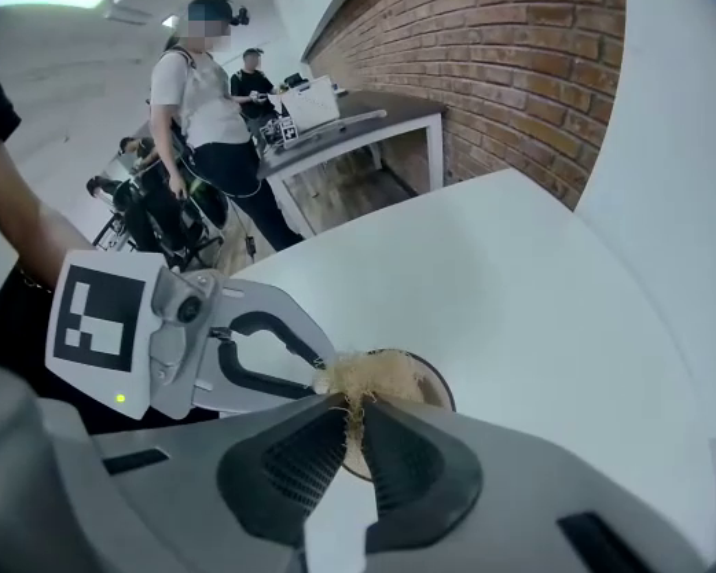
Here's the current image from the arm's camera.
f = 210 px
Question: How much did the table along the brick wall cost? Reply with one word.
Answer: Unknown

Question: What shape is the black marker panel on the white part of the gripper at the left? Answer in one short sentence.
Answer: It is square.

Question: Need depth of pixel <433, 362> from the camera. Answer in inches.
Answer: 7.9 in.

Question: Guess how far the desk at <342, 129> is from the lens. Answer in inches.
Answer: 27.2 in.

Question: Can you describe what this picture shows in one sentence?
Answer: Two grippers meet over a clump of tan, stringy material by a round dark-rimmed object on a white table, with several people and a brick wall in the background.

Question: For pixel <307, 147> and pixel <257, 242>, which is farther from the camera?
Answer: Pixel <257, 242>.

